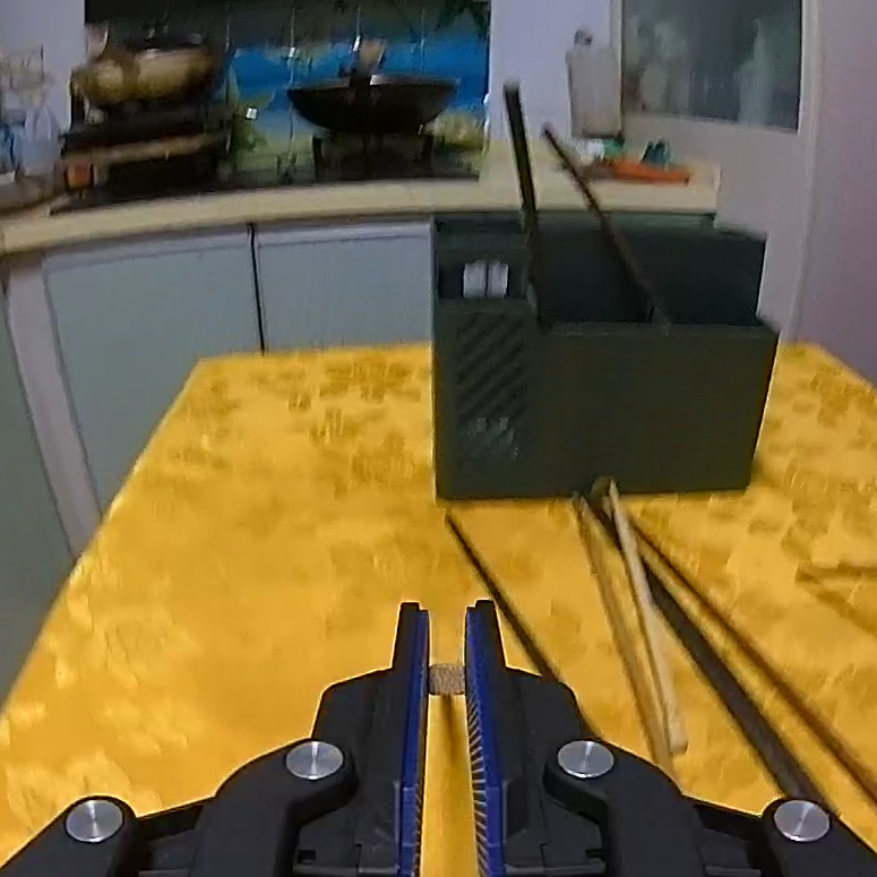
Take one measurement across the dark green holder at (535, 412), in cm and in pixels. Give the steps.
Real size ≈ 14.7 cm
Opposite edges: (600, 232), (609, 475)
Apparent size = √((609 − 600)² + (475 − 232)²) = 243 px
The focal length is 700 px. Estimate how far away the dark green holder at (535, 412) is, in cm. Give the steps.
Depth = focal length × real size / apparent size = 700 × 14.7 / 243 = 42.3 cm
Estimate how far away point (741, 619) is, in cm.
32.7
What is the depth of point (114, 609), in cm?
33.7
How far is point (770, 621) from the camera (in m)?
0.323
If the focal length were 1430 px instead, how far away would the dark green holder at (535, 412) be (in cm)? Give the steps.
Depth = focal length × real size / apparent size = 1430 × 14.7 / 243 = 86.5 cm
